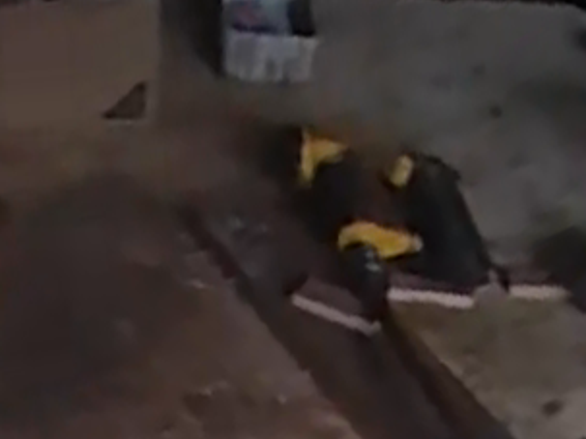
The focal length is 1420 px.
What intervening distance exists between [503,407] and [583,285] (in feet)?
0.575

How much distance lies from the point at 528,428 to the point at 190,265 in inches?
12.57

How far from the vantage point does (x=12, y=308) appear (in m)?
1.130

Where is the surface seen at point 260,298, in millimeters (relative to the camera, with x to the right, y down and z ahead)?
(-27, 66, 1184)

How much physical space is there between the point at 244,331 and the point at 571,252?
345 mm

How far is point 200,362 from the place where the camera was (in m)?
1.095

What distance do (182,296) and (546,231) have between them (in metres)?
0.373

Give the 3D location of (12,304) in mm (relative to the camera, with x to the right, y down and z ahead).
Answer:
(-218, 67, 1136)

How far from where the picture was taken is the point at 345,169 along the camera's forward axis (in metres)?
1.340

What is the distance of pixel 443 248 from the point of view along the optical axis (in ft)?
4.421

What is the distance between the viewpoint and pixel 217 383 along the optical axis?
1087mm

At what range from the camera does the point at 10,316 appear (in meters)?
1.122

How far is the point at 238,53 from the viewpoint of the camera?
159.1 cm

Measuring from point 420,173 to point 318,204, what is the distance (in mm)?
104

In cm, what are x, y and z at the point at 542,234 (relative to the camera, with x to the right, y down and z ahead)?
(23.5, 1.4, 133.0)

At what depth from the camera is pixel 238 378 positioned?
109.5 cm

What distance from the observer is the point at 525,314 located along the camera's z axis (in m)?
1.183
